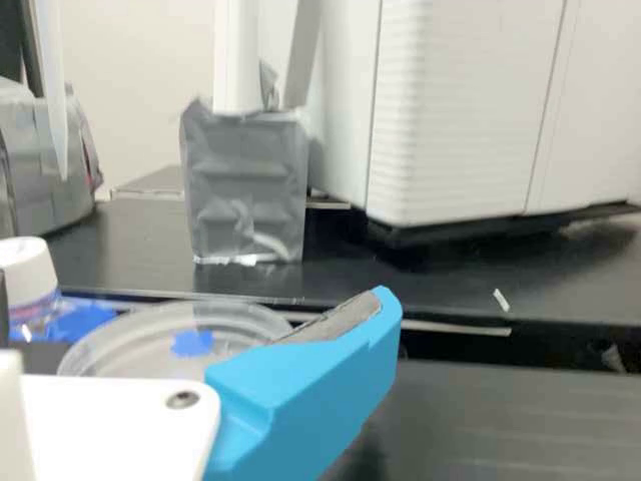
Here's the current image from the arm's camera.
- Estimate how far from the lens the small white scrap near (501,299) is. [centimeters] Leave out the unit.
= 29.3
